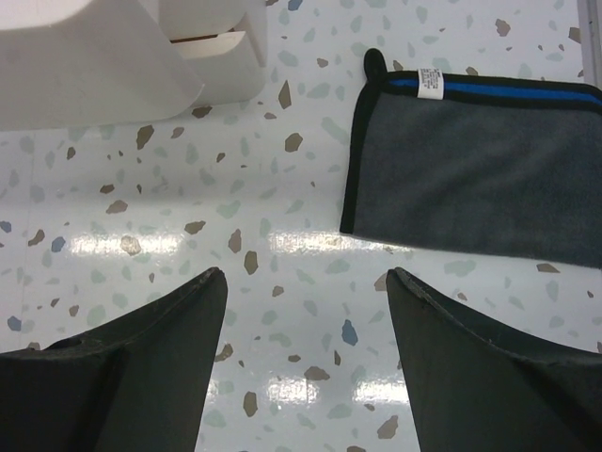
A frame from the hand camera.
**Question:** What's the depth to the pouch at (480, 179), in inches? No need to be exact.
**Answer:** 12 in.

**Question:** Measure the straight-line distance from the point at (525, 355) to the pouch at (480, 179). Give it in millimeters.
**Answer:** 276 mm.

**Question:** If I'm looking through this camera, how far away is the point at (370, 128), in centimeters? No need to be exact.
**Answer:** 32 cm.

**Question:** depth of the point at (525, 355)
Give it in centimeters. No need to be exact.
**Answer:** 6 cm.

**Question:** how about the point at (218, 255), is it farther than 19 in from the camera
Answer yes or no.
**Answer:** No.

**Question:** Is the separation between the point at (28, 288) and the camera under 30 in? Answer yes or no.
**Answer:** Yes.

